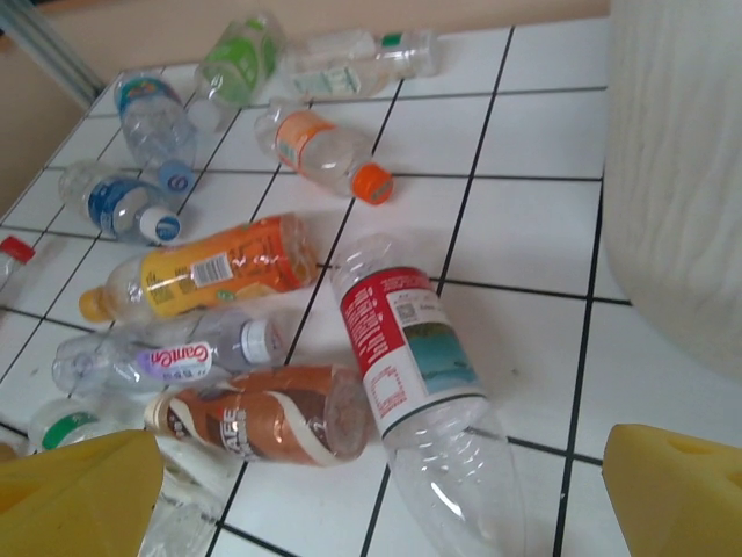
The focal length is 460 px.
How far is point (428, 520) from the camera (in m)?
0.230
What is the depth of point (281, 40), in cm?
55.7
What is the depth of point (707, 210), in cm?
16.9
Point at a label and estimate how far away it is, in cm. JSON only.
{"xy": [413, 362], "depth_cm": 24.4}
